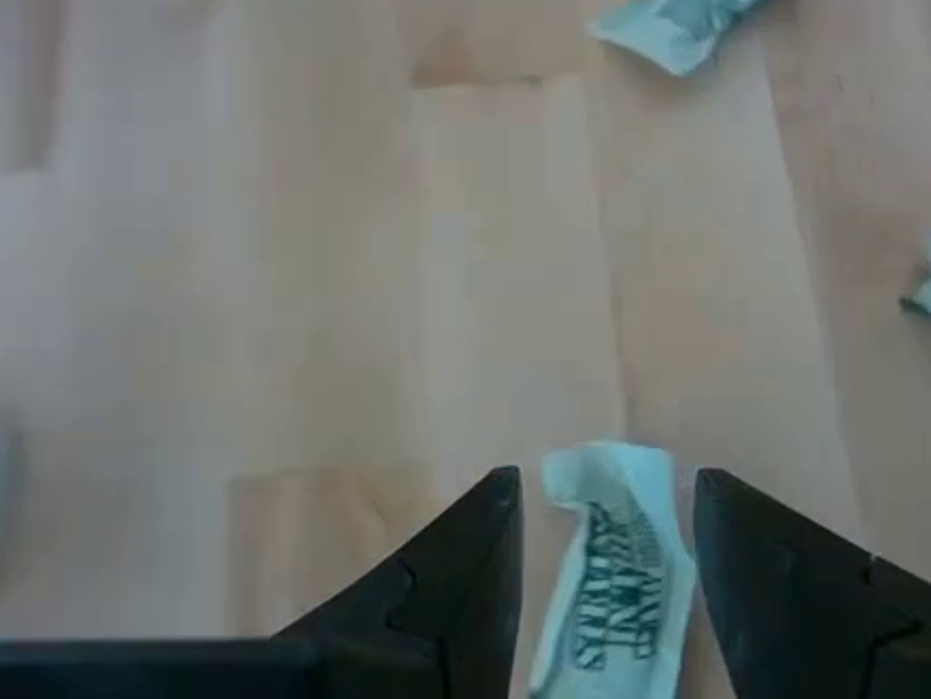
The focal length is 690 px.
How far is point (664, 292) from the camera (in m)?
0.156
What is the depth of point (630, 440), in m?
0.147
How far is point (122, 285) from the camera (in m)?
0.157
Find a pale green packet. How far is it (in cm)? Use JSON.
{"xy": [611, 644], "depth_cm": 13.0}
